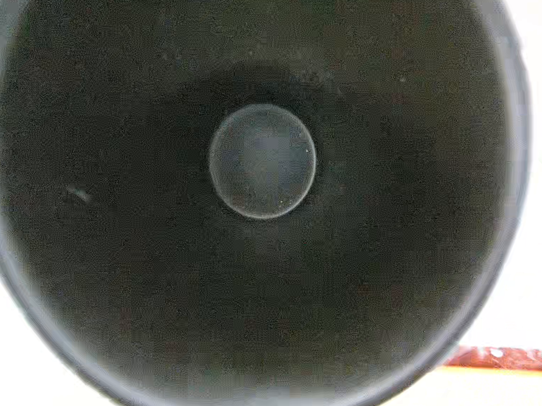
What is the distance between the camera and the spot at pixel (30, 399)?
1: 20.4 cm
2: 11.8 cm
3: 6.9 cm
Answer:
1
For this image, is the camera closer to the spot at pixel (520, 276) or not, when compared with the spot at pixel (66, 159)?
1: Yes
2: No
Answer:
2
Tell me how far into the scene the spot at pixel (284, 345) sits, measured from the camera.
1: 12.1 cm
2: 1.7 cm
3: 3.3 cm
4: 6.4 cm
Answer:
4
What distance separates the spot at pixel (461, 386) from the camera?
1: 4.6 cm
2: 2.3 cm
3: 17.2 cm
4: 8.9 cm
Answer:
3
Quick one: depth of the spot at pixel (37, 150)?
1: 11.5 cm
2: 5.4 cm
Answer:
2
How far back from the lens is the spot at pixel (28, 112)?
1: 10.2 cm
2: 5.1 cm
Answer:
2
